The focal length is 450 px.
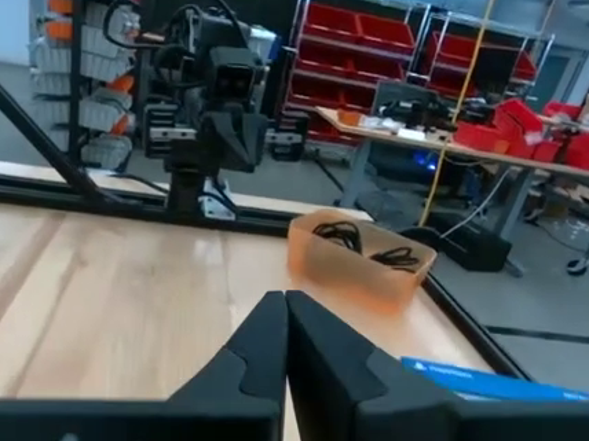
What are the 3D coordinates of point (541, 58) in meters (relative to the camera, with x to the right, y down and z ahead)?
(2.685, -1.783, 5.269)

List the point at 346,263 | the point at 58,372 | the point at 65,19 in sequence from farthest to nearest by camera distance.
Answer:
the point at 65,19 > the point at 346,263 > the point at 58,372

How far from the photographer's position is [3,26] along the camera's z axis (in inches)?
174.56

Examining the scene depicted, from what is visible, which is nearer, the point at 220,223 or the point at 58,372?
the point at 58,372

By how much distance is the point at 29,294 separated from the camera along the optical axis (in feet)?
1.458

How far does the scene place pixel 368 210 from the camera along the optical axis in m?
3.562

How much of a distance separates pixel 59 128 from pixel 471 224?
270.6cm

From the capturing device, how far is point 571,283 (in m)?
3.174

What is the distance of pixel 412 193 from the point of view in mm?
4057

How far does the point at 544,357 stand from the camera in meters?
2.184

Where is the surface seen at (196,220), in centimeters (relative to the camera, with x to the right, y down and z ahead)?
(-15.8, 0.0, 69.7)

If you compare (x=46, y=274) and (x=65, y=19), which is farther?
(x=65, y=19)

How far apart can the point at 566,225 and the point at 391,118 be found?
2404 millimetres

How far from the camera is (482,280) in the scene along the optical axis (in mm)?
2879

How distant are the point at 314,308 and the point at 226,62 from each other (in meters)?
0.410

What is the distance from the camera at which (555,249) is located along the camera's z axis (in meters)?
3.794

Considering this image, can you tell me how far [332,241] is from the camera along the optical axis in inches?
26.29

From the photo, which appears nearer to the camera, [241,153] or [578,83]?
[241,153]

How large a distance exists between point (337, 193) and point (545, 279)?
1593 millimetres

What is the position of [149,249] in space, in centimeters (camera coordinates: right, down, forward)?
(-20.3, 4.0, 60.0)

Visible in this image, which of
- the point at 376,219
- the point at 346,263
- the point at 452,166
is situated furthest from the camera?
the point at 452,166

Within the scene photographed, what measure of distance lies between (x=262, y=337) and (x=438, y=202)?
408.9cm

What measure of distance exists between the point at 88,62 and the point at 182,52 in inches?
82.84
